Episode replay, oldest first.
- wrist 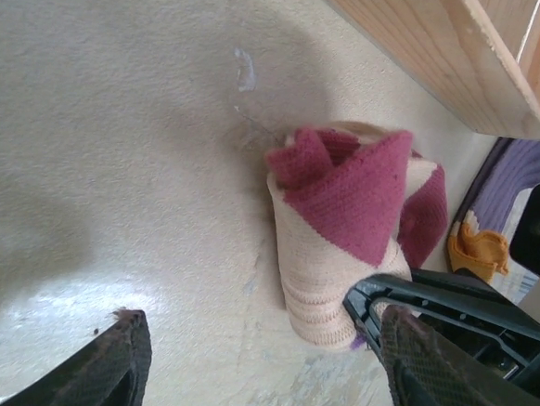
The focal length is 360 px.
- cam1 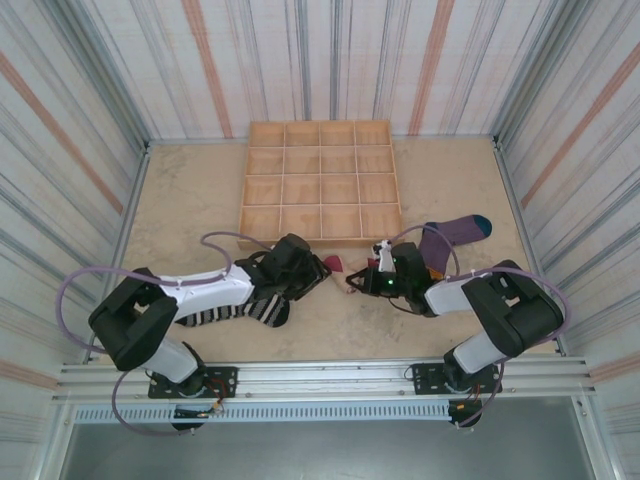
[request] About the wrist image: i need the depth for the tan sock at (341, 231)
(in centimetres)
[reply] 11.8
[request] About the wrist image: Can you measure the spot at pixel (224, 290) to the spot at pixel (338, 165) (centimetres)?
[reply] 7.1
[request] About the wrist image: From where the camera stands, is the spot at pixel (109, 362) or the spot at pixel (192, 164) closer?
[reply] spot at pixel (109, 362)
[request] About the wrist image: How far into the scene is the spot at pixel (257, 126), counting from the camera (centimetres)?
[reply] 13.8
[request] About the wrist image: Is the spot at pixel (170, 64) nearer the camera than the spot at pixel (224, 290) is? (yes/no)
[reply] Yes
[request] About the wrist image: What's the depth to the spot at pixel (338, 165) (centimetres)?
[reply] 11.5
